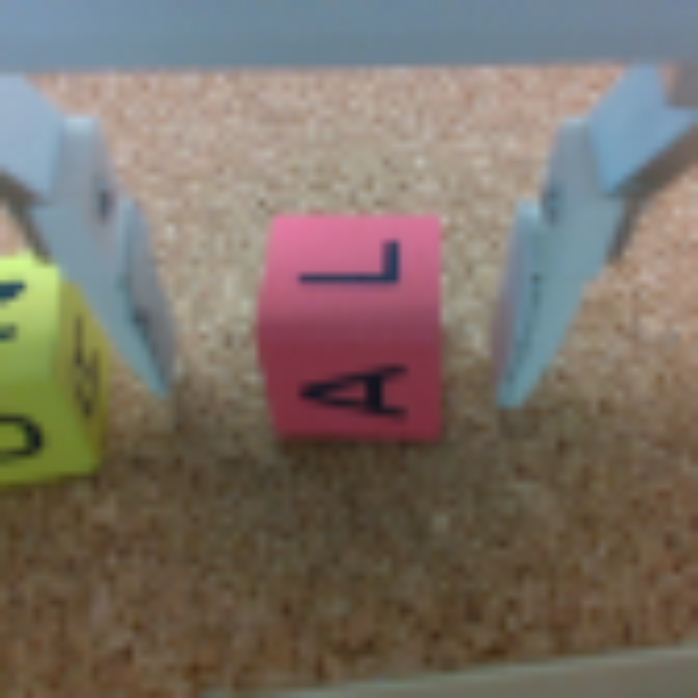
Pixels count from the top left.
Query: Camera-to-yellow block at 37,369 range in m?
Result: 0.163
Query: Is the separation between the surface at 419,519 and the camera under 0.084 meters?
Result: Nope.
Query: Does the cork counter at 378,585 lie beyond 0.12 meters of the camera?
Result: Yep.
Query: How far from the camera would you say the pink block at 353,328 is in m?
Result: 0.164
Query: depth of the surface at 369,319
Give it in m.
Result: 0.165
Query: Tell me the distance from the viewpoint to the surface at 286,502. Give it in m.
Result: 0.180
